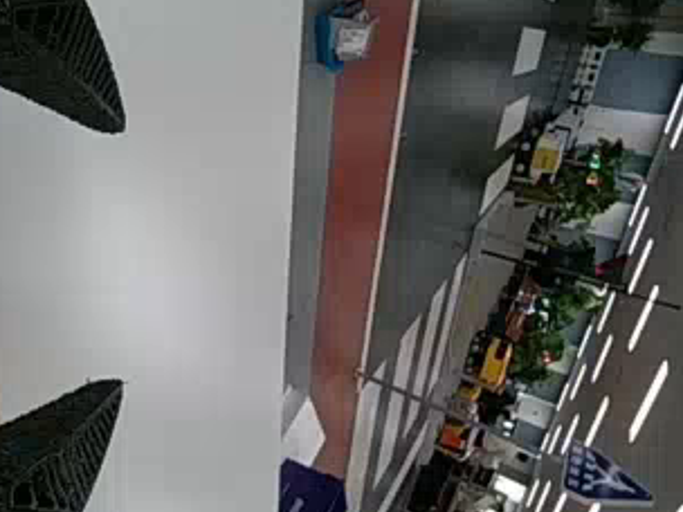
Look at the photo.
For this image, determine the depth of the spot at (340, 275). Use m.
Approximately 3.393 m.
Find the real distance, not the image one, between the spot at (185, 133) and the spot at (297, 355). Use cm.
Close to 307.3 cm.
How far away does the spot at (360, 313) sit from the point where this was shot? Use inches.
Depth: 139.9 in.
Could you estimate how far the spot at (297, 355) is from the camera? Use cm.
The depth is 337.1 cm.
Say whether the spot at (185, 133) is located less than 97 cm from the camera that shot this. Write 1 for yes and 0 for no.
1
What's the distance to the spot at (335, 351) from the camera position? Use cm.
Approximately 367.2 cm.
